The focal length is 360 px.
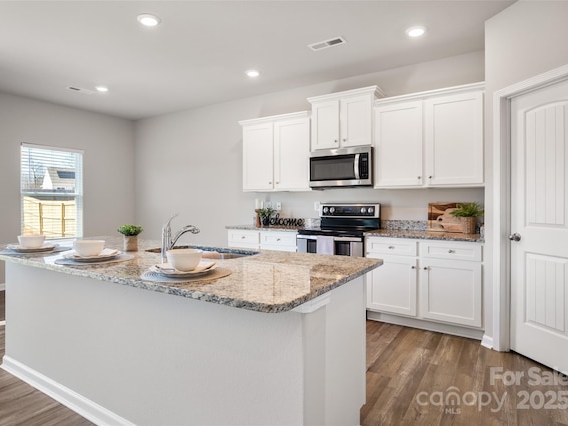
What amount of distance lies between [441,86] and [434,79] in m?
0.11

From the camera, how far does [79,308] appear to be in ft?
6.75

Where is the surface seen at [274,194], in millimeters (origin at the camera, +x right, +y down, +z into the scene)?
(-132, -253, 4971)

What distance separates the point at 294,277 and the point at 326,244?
2.33 meters

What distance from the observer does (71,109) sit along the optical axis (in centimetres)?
552

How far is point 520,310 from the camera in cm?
284

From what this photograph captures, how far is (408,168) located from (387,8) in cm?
148

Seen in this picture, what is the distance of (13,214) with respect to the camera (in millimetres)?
4892

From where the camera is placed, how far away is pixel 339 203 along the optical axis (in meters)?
4.41

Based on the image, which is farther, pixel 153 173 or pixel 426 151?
pixel 153 173

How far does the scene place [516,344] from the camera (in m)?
2.88

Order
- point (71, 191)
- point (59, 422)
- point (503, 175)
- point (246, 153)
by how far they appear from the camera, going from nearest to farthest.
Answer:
point (59, 422), point (503, 175), point (246, 153), point (71, 191)

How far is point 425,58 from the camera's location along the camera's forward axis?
12.4 ft

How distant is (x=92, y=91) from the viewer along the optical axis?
4749 mm

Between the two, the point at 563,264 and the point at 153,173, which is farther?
the point at 153,173

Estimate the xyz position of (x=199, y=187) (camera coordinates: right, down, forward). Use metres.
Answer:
(-1.33, -0.40, 5.67)

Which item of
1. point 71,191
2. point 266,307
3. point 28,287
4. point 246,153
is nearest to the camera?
point 266,307

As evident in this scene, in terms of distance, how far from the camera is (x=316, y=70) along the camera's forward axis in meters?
4.08

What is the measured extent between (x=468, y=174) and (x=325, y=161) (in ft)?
4.71

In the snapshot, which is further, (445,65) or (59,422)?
(445,65)

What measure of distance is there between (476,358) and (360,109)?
252 cm

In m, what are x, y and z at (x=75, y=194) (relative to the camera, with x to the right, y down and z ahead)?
(-3.29, -0.29, 5.64)

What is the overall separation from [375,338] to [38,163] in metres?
5.13
